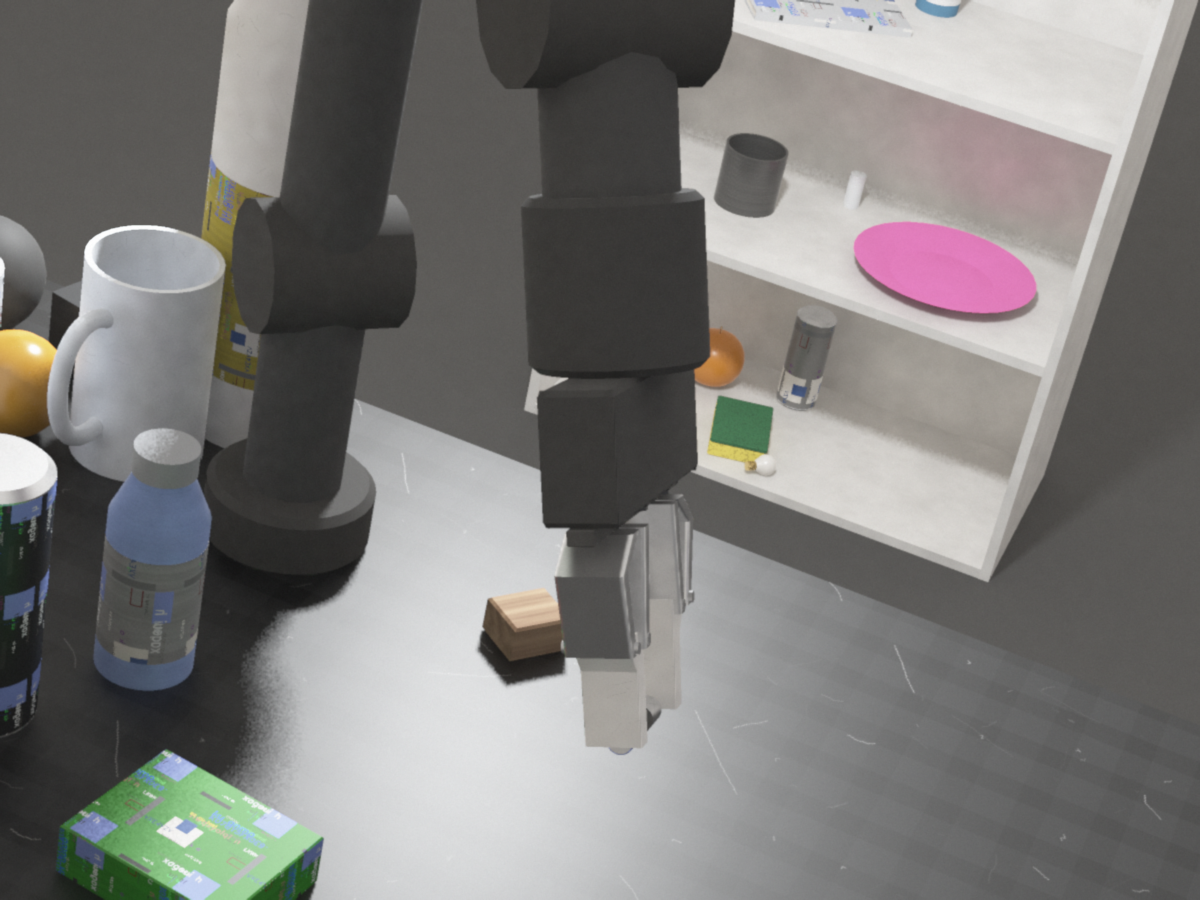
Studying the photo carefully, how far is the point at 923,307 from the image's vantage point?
3016mm

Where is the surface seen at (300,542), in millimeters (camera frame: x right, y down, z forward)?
(-149, 46, 1265)

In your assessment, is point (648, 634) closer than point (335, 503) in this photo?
Yes

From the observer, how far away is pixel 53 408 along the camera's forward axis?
127.2cm

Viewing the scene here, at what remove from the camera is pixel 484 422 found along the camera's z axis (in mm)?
3194

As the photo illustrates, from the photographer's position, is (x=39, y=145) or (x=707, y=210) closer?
(x=707, y=210)

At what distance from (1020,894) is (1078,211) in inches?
82.48

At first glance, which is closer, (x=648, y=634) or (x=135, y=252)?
(x=648, y=634)

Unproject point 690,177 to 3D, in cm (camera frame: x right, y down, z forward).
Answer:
(11.4, -34.4, 320.7)

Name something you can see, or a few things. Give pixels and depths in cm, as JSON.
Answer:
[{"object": "block", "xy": [524, 623], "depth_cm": 124.7}, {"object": "bottle", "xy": [153, 566], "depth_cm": 114.5}]

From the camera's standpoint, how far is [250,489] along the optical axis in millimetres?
1277

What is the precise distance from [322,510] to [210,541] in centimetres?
6.5

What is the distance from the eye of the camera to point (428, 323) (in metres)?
3.383

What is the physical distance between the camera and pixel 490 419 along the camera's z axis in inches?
126.08

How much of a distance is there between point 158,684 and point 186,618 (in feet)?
0.120

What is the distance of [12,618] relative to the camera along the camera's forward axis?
1.095m

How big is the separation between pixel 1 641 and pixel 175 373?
0.237 meters

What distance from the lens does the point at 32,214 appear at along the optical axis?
11.280 feet
